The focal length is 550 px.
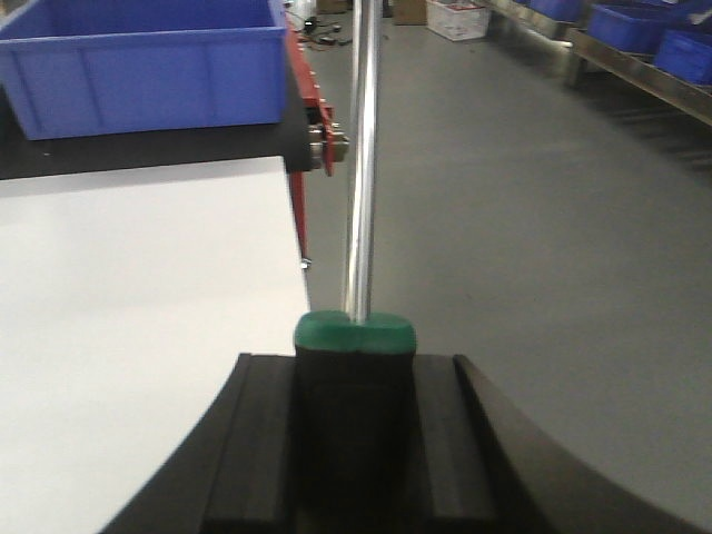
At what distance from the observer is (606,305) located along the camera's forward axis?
181.3cm

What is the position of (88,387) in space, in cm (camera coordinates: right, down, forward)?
(-28.0, 14.7, 58.2)

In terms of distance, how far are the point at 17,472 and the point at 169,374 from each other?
158mm

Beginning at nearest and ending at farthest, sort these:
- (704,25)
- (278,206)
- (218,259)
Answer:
(218,259)
(278,206)
(704,25)

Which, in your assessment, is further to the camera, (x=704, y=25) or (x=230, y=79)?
(x=704, y=25)

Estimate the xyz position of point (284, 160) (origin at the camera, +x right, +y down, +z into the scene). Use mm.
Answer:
(-129, -160, 1003)

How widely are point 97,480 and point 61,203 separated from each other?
1.706 feet

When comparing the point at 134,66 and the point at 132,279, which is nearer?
the point at 132,279

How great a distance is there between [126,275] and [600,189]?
220.8cm

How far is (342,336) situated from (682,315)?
1977 mm

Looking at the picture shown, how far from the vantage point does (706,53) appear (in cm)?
239.0

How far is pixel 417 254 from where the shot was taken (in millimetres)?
2036

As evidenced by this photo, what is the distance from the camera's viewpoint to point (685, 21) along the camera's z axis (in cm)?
294.9

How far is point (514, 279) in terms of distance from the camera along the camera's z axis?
1916 millimetres

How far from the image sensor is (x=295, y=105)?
108.4cm

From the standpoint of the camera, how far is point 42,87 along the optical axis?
0.909 m

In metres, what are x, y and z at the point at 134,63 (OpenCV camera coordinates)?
(-0.362, -0.303, 0.910)

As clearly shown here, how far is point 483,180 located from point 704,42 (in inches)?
47.64

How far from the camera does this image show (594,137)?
9.401 feet

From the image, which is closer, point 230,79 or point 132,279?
point 132,279

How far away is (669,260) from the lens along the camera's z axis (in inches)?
79.04

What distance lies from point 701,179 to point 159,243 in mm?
2524

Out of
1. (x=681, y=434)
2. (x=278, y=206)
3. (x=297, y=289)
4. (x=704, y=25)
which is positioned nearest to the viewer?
(x=297, y=289)
